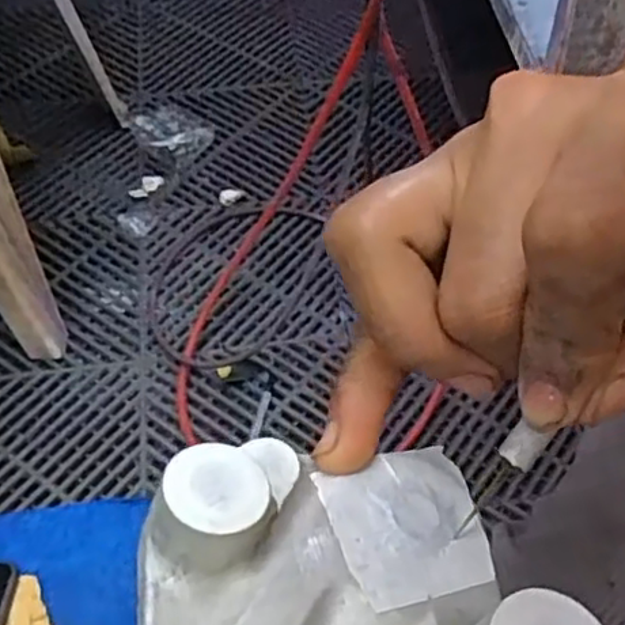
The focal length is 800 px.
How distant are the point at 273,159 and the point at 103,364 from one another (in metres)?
0.328

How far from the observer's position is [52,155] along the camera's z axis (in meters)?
0.965

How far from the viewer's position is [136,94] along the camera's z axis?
103.6 cm

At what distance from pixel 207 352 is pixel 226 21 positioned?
0.552 m

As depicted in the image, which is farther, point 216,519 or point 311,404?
point 311,404

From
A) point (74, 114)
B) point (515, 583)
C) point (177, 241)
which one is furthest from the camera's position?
point (74, 114)

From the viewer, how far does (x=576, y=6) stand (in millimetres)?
450

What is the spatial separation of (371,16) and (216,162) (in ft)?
1.453

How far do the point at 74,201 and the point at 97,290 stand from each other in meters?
0.135

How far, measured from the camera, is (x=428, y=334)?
163mm

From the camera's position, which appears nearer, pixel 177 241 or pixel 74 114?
pixel 177 241

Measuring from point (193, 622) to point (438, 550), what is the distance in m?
0.053

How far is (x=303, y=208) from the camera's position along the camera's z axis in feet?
2.973

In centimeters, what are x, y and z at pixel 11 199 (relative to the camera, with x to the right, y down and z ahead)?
(-25.0, -9.4, 71.2)

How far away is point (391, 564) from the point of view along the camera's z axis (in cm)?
16.0

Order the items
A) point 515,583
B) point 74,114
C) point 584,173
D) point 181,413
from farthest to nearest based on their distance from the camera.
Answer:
1. point 74,114
2. point 181,413
3. point 515,583
4. point 584,173

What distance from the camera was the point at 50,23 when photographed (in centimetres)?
112.8

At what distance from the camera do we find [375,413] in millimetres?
175

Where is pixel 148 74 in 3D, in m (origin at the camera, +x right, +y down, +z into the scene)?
(-0.204, -0.302, 1.062)

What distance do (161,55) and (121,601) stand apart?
28.28 inches

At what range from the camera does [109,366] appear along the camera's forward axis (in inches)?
31.38

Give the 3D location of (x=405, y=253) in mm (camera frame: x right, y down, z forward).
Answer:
(19, -12, 162)
